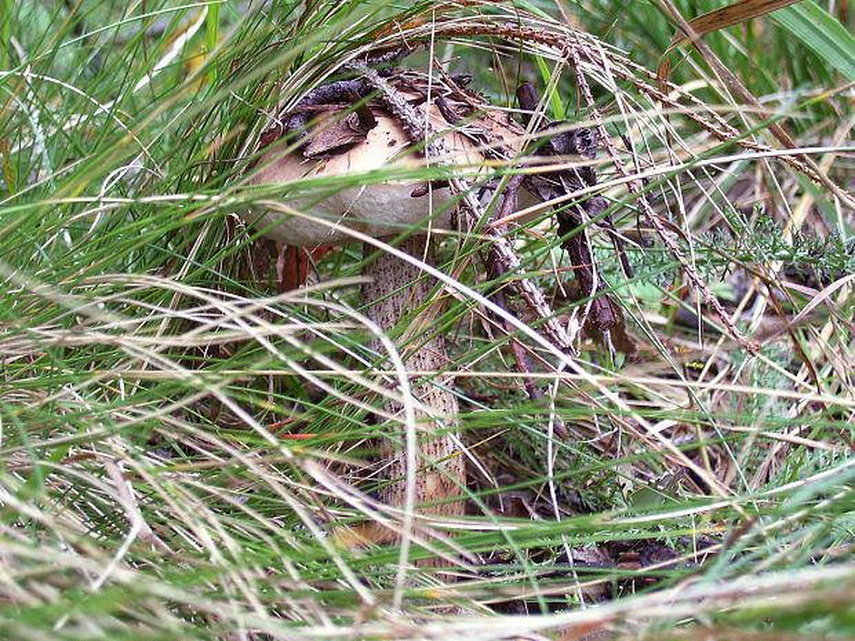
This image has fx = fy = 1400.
the dry stick at 651,211 z-depth (cm): 44.0
the mushroom cap at 371,197 depth estimate (cm): 42.8
camera range to the speckled mushroom stem at 429,390 (cm): 48.2
lens-to-pixel 570,501 distance (cm): 50.8
depth reading for pixel 389,222 (cm): 43.7
